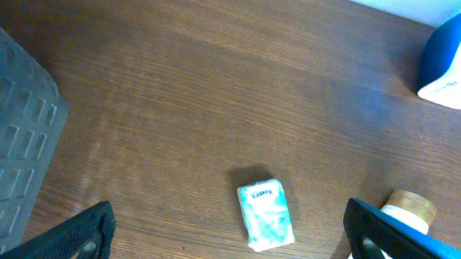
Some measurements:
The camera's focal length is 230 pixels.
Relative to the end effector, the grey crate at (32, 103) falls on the left.
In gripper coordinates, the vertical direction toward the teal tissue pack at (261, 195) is down.
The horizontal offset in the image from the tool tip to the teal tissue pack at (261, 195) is 3.6 cm to the right.
